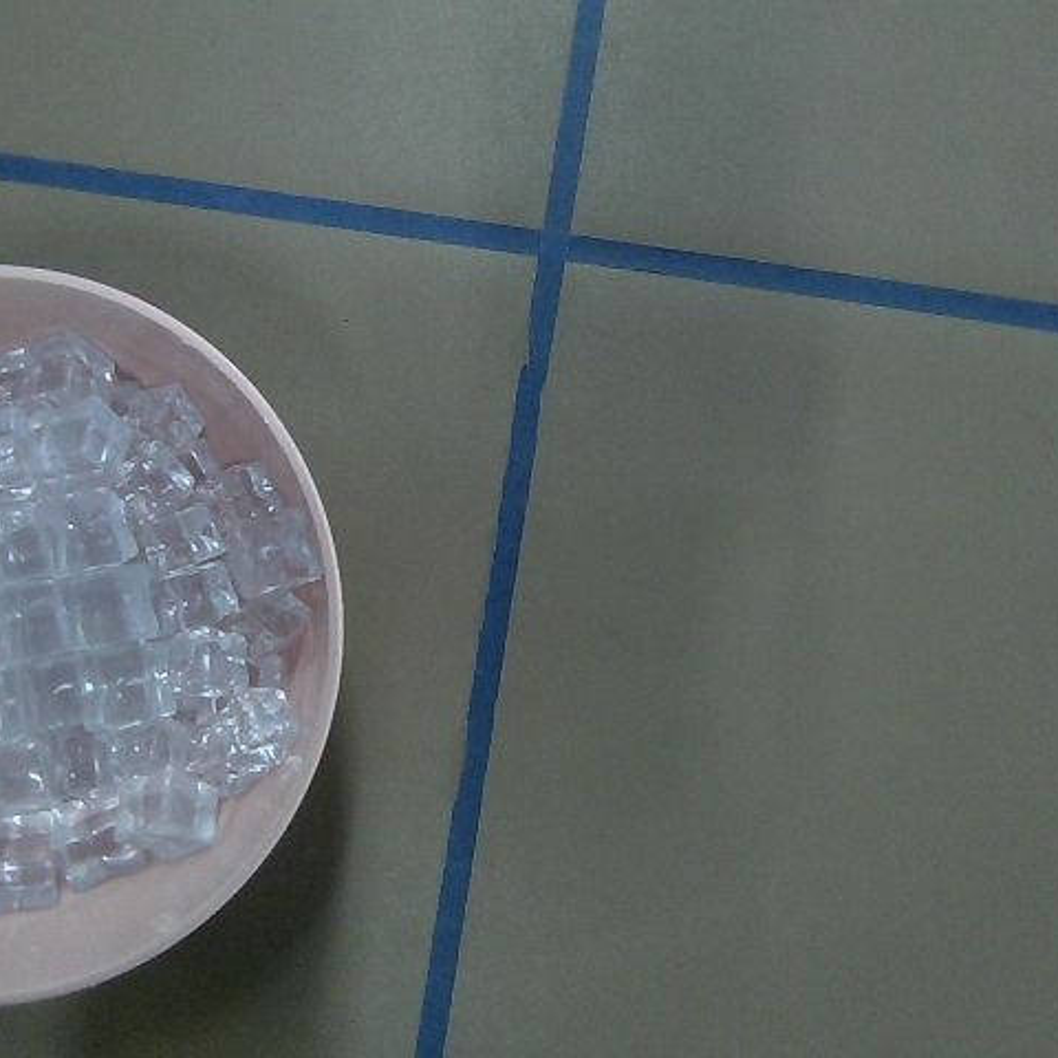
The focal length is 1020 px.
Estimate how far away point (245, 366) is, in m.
0.377
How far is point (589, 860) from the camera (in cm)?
36.8
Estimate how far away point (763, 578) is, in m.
0.371
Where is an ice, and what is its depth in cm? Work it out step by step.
Position in the image: (18, 880)
Opposite edges: (10, 816), (20, 908)
Apparent span = √((20 − 10)² + (908 − 816)²) = 93 px
Physical span ≈ 2.8 cm
Depth = focal length × physical span / apparent span = 1020 × 2.8 / 93 = 30.7 cm
